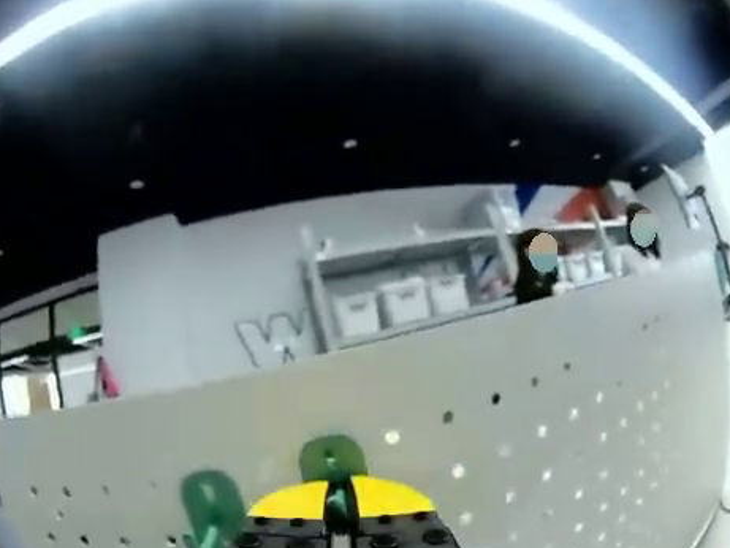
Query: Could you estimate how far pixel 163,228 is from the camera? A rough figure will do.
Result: 2.5 meters.
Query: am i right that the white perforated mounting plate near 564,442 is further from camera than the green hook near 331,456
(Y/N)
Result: Y.
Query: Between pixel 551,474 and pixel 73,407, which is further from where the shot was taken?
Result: Pixel 551,474.
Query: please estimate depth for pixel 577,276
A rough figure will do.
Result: 2.8 meters.
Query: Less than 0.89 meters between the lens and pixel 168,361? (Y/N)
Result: N.
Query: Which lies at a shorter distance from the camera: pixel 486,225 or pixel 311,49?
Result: Pixel 311,49.
